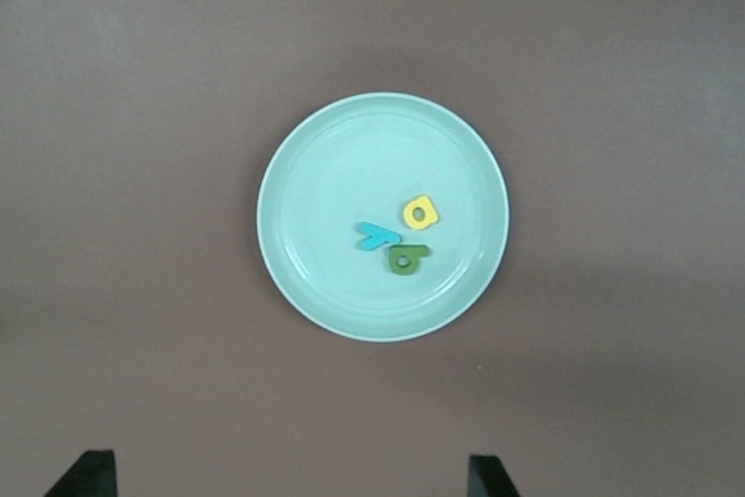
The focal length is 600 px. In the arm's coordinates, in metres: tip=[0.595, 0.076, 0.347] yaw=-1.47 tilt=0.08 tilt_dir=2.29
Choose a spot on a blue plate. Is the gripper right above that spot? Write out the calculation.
Blue plate: pixel (375, 150)
Going straight down, the gripper lands at: (345, 256)
Error right in the picture ≈ 0.026 m
Error up in the picture ≈ 0.086 m
Picture right, in the arm's axes = (cos(yaw), sin(yaw)) = (cos(-1.47), sin(-1.47)) = (0.101, -0.995)
Picture up, in the arm's axes = (-sin(yaw), cos(yaw)) = (0.995, 0.101)
Move = error right × picture right + error up × picture up = 0.026 × (0.101, -0.995) + 0.086 × (0.995, 0.101) = (0.088, -0.017) m
New position = tip + move = (0.595, 0.076) + (0.088, -0.017) = (0.683, 0.059) m
Distance to move = √(0.088² + (-0.017)²) = 0.090 m
Lined up (within 0.02 m)? 0.090 ≥ 0.02, so no
